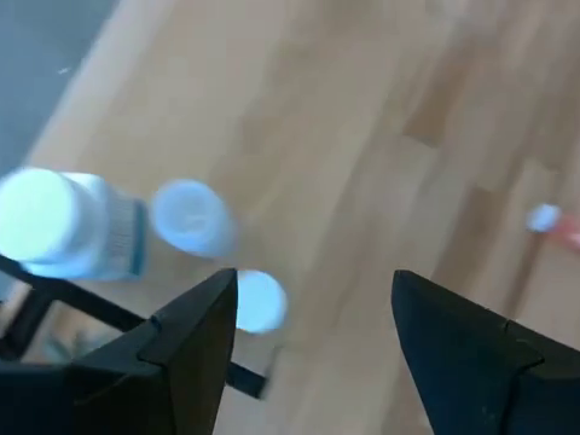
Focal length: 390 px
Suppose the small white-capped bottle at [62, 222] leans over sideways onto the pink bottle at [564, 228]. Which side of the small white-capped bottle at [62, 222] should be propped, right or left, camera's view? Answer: right
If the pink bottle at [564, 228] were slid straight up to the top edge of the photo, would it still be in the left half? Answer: no
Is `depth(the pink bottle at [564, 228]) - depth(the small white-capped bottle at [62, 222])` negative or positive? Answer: positive
